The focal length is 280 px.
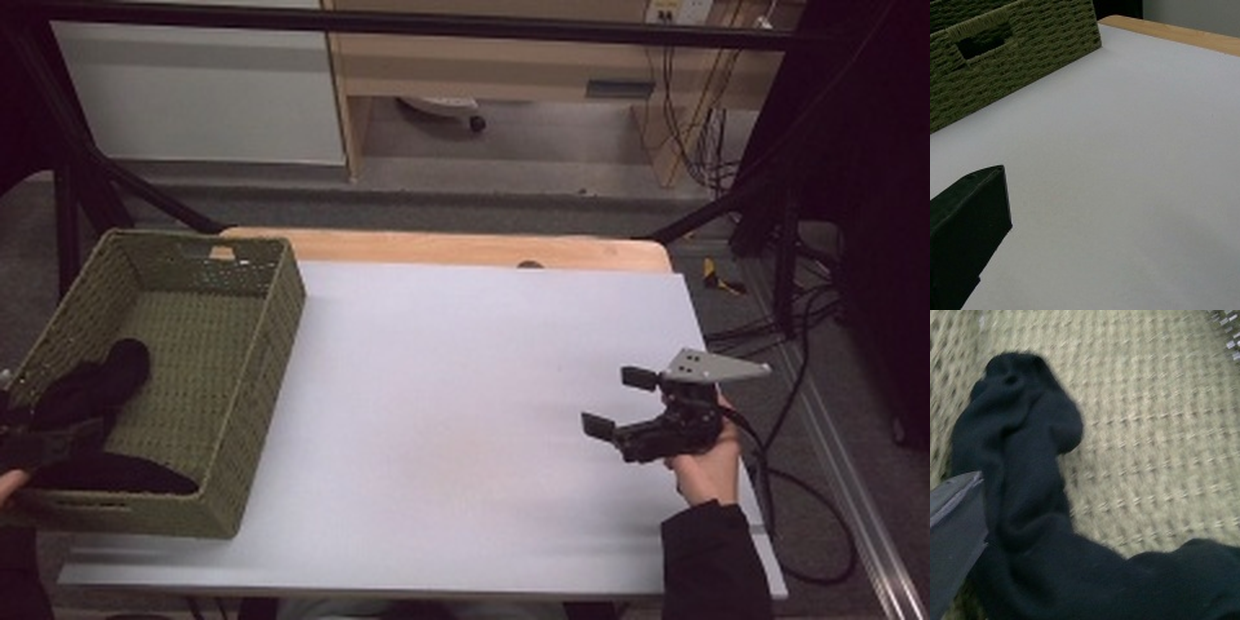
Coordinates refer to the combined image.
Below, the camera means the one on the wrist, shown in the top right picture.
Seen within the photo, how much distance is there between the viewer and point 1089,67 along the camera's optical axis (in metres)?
0.477

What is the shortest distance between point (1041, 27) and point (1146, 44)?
0.593 feet

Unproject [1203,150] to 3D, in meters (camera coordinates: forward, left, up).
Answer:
(0.274, -0.121, 0.005)

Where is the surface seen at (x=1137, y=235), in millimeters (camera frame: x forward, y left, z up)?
(227, -43, -66)

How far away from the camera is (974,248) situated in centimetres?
7.6

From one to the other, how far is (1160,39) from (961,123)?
1.183ft

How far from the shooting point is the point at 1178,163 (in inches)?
10.66

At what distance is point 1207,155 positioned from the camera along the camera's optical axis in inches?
10.54

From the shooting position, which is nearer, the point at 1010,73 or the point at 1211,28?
the point at 1010,73

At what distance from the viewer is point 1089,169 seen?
29.8 centimetres

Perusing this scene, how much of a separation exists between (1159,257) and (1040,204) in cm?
12.8

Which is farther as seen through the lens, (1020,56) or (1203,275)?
(1020,56)

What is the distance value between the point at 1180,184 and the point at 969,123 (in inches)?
12.84

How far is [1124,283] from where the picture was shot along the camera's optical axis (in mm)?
202

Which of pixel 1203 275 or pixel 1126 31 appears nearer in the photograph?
pixel 1203 275

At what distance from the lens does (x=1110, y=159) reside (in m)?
0.302

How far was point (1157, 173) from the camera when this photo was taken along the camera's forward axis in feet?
0.880
